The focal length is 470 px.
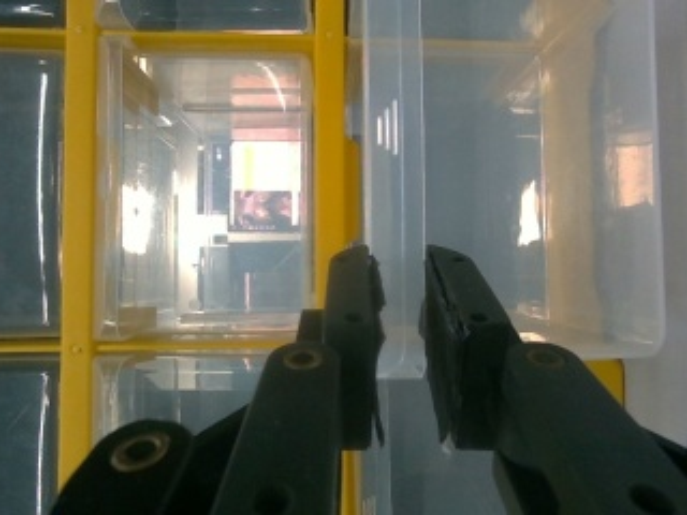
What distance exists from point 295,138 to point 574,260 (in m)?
0.122

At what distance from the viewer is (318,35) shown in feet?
0.602

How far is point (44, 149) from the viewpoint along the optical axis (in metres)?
0.238

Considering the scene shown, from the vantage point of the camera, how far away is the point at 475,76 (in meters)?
0.188

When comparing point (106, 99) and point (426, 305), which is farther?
point (106, 99)

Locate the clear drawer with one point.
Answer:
(514, 215)

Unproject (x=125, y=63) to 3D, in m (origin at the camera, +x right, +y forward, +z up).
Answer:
(-0.086, 0.184, 0.077)

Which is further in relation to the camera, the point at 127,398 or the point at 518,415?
the point at 127,398

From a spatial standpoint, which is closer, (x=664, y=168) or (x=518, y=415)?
(x=518, y=415)

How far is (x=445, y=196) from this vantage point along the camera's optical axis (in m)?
0.194

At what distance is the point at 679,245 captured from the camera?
0.490 ft

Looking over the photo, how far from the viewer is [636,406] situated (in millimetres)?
172

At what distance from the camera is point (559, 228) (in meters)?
0.182

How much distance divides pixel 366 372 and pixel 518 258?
0.134 metres

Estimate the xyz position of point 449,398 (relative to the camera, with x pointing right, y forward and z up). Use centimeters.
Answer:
(1.8, 8.0, -2.4)

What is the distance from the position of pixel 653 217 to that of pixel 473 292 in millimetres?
107

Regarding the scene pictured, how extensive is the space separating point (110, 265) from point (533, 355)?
16.0 cm

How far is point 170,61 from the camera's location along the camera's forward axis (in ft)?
0.617
